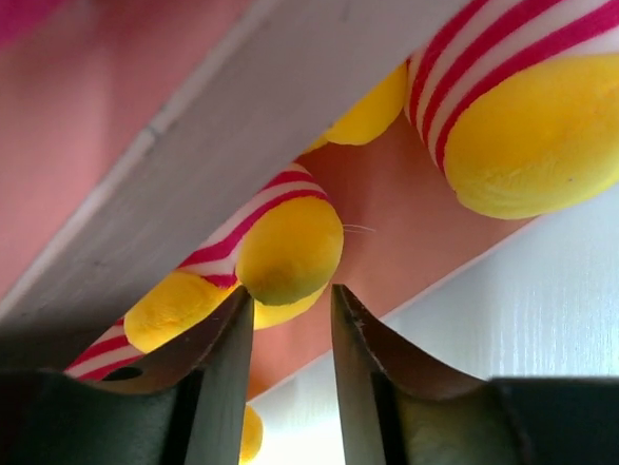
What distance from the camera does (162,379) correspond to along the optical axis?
6.8 cm

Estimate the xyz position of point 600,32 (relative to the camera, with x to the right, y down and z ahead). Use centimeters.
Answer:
(6.6, -4.5, 9.4)

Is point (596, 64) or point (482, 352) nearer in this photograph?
point (596, 64)

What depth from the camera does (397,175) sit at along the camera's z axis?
188mm

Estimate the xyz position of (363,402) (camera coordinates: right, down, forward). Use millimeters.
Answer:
(10, 32, 78)

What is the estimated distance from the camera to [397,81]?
0.134 meters

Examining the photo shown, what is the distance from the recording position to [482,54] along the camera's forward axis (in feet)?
0.348

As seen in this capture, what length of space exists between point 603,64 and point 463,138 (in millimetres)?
32

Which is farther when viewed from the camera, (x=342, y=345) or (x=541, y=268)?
(x=541, y=268)

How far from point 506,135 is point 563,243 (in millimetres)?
105

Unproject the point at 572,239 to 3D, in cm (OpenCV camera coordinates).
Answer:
(11.2, 0.3, 17.6)

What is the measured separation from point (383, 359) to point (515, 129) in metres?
0.061

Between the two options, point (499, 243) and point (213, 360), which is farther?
point (499, 243)

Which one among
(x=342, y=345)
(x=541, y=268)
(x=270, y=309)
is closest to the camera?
(x=342, y=345)

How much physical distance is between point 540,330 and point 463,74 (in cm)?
12.4

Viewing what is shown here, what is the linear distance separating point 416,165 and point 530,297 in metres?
0.077

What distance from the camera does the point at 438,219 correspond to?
179 millimetres

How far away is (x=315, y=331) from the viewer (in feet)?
0.670

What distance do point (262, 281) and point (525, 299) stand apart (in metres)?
0.120

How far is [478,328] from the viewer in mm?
191

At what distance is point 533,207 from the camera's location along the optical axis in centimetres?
10.4

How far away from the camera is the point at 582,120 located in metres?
0.089

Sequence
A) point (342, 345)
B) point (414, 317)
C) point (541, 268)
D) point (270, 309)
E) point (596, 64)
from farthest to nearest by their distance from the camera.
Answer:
point (414, 317) → point (541, 268) → point (270, 309) → point (342, 345) → point (596, 64)
